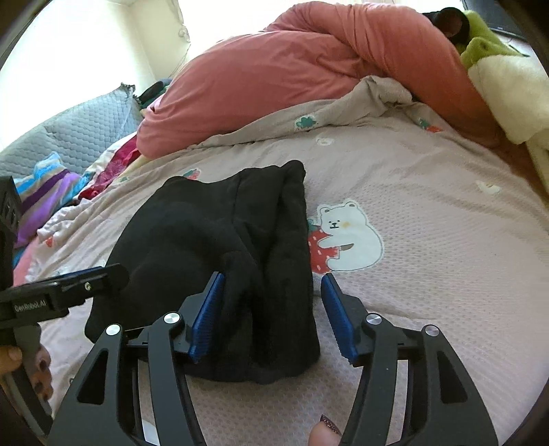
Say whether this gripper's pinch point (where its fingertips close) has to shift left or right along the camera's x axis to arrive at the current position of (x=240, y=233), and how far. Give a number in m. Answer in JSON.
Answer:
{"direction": "left", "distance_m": 0.024}

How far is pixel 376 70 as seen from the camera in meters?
0.329

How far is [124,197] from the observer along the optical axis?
43.4 centimetres

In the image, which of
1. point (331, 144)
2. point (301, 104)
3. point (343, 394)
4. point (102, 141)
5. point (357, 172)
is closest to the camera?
point (343, 394)

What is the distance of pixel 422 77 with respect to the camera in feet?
0.774

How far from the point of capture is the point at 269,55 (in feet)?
1.110

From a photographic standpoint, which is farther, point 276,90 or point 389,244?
point 276,90

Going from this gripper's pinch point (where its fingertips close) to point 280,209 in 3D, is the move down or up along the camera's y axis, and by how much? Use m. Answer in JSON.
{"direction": "up", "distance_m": 0.049}

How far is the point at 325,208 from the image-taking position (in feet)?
0.719

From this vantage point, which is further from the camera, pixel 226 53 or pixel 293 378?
pixel 226 53

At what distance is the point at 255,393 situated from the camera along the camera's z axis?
101 mm

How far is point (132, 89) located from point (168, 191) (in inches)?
79.86

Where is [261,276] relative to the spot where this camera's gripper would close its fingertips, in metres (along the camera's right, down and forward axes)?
(-0.008, -0.005, -0.005)

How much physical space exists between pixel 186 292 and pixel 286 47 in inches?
18.82

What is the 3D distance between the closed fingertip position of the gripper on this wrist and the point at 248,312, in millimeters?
28

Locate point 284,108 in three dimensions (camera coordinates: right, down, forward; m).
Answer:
(0.025, -0.243, 0.392)

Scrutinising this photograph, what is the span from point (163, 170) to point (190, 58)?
2545 mm

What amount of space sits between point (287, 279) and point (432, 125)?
0.407 meters

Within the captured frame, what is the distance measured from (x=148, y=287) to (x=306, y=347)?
0.110 meters

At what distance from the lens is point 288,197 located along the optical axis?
0.606 feet

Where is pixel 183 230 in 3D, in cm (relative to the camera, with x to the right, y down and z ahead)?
(-7.0, 0.4, 15.4)

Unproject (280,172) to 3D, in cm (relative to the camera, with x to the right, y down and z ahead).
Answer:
(0.7, -5.3, 20.8)

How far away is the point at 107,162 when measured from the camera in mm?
758

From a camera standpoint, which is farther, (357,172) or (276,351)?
(357,172)

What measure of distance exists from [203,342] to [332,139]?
36.3 centimetres

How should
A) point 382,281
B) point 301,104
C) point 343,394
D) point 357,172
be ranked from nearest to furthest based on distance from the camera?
point 343,394 < point 382,281 < point 357,172 < point 301,104

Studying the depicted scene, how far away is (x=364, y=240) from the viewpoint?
17.2 centimetres
